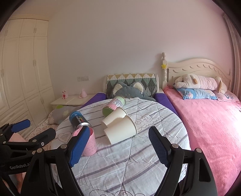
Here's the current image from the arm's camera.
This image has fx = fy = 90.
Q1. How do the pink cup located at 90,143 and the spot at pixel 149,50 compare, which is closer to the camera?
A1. the pink cup located at 90,143

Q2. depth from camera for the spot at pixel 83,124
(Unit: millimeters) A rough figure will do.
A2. 295 millimetres

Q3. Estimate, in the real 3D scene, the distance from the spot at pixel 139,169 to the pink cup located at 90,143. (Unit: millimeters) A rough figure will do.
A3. 142 millimetres

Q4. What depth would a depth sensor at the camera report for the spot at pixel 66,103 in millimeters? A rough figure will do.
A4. 1336 millimetres

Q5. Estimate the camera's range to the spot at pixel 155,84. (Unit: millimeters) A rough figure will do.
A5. 1102 millimetres

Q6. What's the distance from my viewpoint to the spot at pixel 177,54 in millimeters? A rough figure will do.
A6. 1023 millimetres

